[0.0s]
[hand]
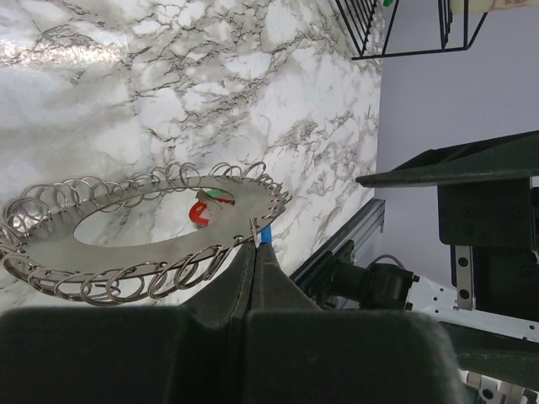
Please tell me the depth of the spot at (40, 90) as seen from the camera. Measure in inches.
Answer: 7.4
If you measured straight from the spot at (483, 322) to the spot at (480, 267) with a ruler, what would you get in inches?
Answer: 13.0
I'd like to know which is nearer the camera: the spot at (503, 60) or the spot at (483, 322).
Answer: spot at (483, 322)
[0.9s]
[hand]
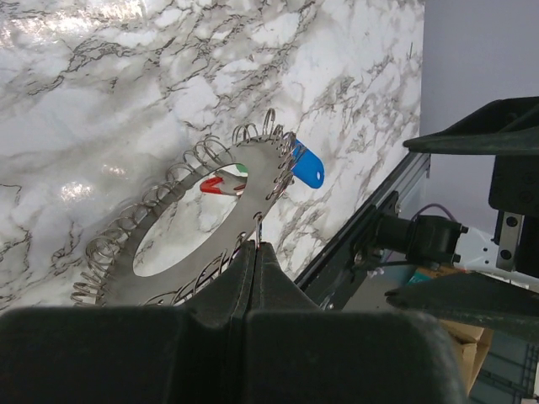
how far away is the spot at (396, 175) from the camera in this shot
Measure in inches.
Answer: 26.5
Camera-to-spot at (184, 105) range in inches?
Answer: 10.0
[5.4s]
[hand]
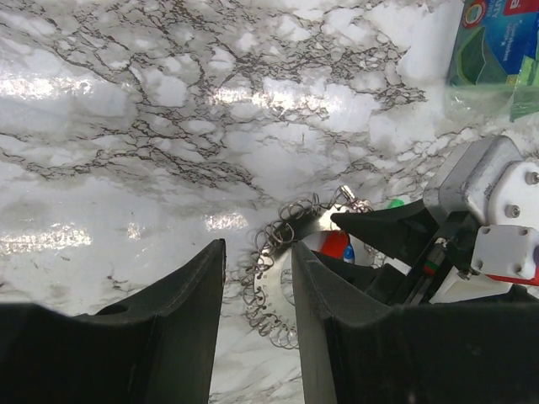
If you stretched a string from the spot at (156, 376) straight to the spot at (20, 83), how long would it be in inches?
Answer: 8.4
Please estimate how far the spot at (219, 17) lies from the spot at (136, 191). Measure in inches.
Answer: 5.4
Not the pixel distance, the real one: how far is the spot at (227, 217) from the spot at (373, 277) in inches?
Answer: 5.1
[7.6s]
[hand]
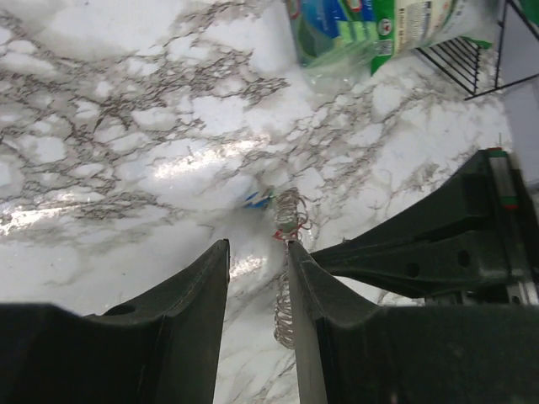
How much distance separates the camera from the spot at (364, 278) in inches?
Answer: 8.8
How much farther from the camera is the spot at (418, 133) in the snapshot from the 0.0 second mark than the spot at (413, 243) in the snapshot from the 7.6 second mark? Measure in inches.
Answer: 22.0
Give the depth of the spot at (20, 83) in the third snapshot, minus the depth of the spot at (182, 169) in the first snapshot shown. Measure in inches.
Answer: -3.4
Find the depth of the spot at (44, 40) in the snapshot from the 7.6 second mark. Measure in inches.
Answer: 10.4
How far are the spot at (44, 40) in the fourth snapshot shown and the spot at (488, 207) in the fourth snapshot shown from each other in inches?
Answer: 13.1
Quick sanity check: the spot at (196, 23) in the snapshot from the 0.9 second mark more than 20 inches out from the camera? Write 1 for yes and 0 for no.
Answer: 0
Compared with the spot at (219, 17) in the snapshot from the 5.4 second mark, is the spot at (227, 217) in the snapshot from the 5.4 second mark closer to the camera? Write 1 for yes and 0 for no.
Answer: 0
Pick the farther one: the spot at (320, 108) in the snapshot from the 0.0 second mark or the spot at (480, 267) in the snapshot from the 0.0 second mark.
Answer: spot at (320, 108) in the snapshot from the 0.0 second mark
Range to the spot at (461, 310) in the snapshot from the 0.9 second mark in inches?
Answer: 5.8
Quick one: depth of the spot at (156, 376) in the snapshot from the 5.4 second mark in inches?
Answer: 2.4
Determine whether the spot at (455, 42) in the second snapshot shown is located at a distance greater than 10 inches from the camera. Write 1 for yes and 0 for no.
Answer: 1
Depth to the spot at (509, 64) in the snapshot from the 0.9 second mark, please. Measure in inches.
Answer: 24.3
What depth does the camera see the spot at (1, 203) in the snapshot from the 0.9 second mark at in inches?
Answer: 7.0
